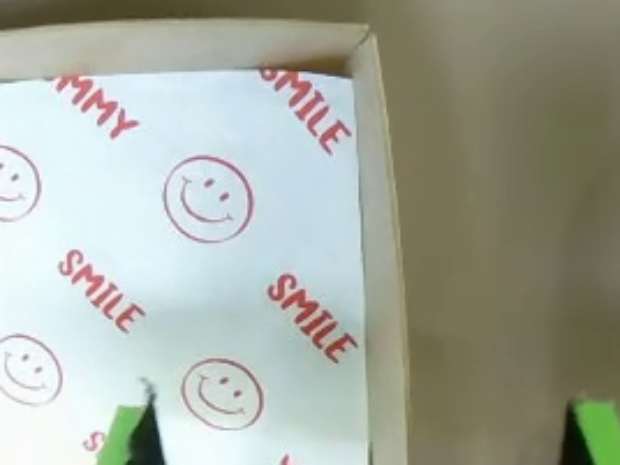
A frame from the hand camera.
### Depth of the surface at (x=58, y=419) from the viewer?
Approximately 0.183 m

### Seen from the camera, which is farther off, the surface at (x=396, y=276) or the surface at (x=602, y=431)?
The surface at (x=396, y=276)

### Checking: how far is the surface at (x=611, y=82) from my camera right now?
Approximately 0.142 m

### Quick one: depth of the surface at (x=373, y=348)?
Approximately 0.163 m

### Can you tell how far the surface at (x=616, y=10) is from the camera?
Approximately 0.137 m

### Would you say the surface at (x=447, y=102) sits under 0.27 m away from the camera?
Yep

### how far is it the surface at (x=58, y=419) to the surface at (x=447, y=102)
Approximately 0.111 m

